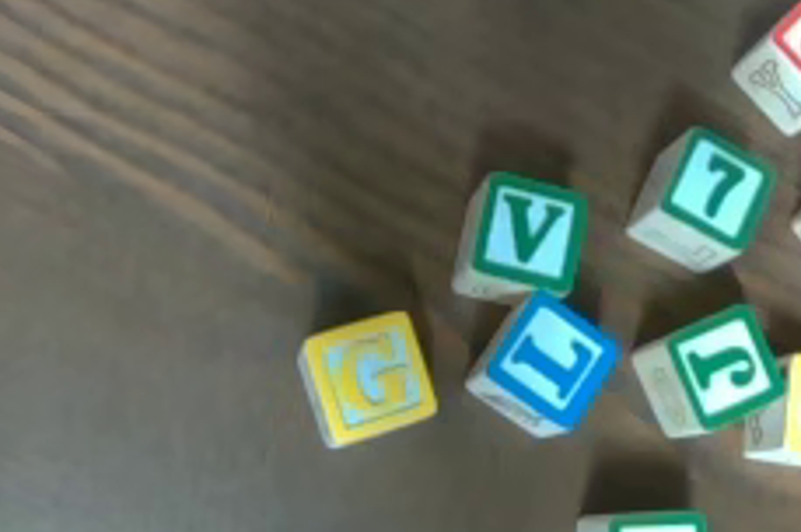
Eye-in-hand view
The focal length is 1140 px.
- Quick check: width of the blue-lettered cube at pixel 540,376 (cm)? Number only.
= 3.3
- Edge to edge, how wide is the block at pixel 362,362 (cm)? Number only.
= 3.2
